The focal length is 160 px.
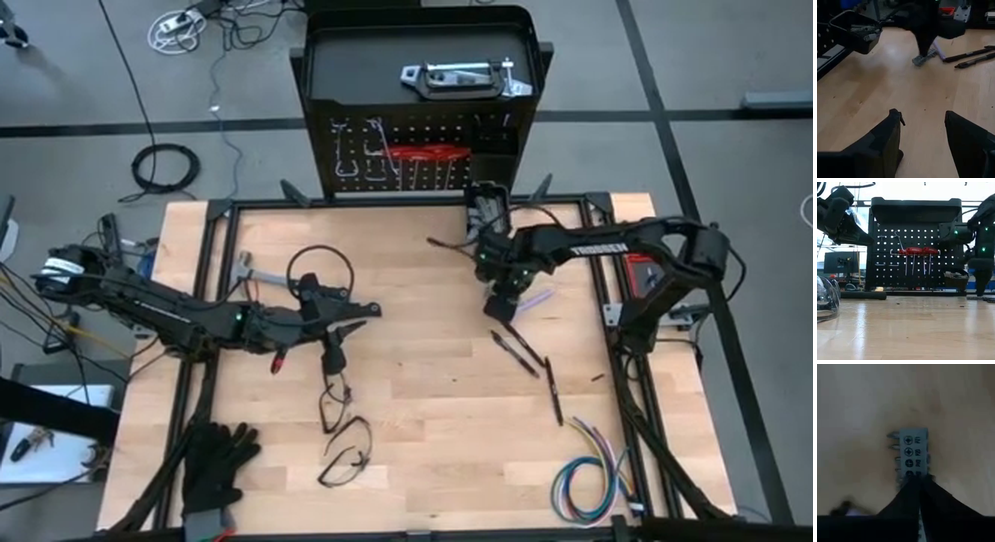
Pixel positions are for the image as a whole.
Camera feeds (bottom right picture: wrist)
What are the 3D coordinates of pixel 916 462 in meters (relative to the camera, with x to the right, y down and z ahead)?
(0.007, 0.006, 0.107)

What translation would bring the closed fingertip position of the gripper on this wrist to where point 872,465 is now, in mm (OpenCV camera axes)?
(-33, -10, 8)

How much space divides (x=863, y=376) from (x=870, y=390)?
1.0 centimetres

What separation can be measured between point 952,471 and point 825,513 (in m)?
0.10

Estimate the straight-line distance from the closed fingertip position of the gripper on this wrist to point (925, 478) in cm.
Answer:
1.1

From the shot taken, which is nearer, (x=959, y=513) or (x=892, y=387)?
(x=959, y=513)

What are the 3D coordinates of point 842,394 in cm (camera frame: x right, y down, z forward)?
(-4.3, -3.9, 10.8)

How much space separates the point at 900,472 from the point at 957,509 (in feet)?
0.17

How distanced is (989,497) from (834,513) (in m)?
0.12

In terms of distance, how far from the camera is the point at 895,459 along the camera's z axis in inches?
4.44

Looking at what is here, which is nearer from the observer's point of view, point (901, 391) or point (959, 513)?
point (959, 513)

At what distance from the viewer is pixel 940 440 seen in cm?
11.5

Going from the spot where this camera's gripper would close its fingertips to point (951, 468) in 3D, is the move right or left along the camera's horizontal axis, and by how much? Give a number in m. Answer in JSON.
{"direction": "right", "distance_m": 0.025}

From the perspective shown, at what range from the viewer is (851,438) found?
11.3cm

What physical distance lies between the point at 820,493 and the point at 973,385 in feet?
0.44

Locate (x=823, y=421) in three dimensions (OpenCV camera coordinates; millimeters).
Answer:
(-58, -22, 111)

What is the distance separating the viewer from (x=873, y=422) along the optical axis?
11.2 centimetres

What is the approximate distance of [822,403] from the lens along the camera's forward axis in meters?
0.11

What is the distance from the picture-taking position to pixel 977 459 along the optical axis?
11.8cm

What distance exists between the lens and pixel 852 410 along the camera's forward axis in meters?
0.11

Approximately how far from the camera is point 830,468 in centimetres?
11.7

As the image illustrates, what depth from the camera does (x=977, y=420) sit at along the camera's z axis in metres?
0.11
